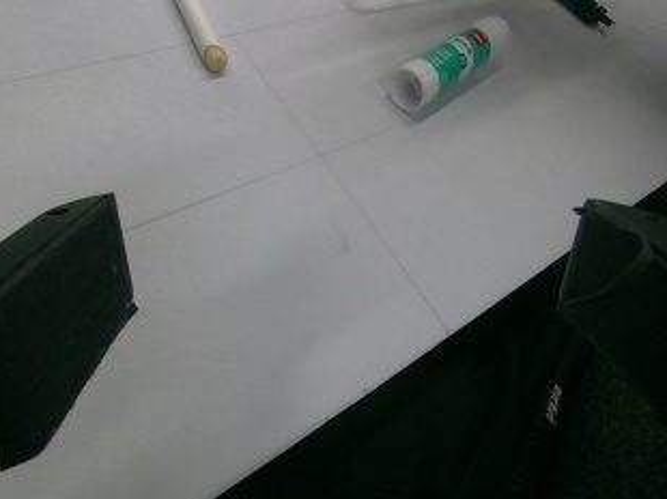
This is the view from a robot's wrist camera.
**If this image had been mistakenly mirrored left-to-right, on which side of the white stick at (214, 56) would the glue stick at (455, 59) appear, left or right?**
left

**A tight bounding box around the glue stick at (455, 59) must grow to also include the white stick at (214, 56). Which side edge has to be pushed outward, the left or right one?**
left

